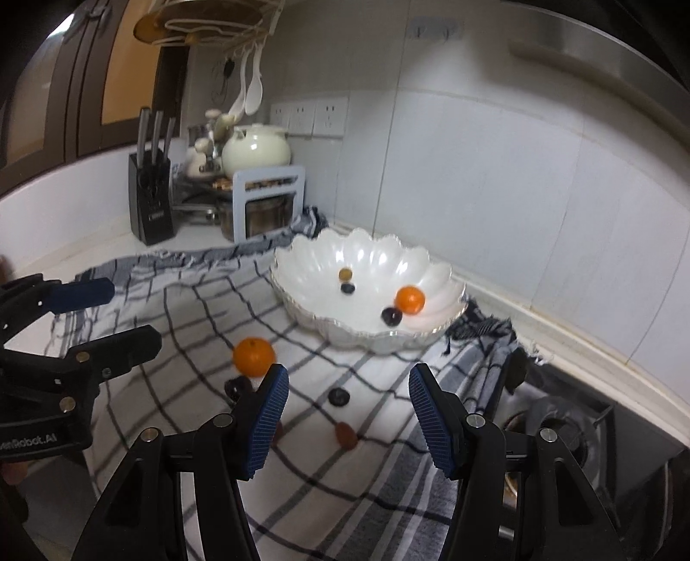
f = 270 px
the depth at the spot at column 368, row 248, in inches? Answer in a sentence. The camera is 19.4 in from the spot at column 368, row 248.
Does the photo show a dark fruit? Yes
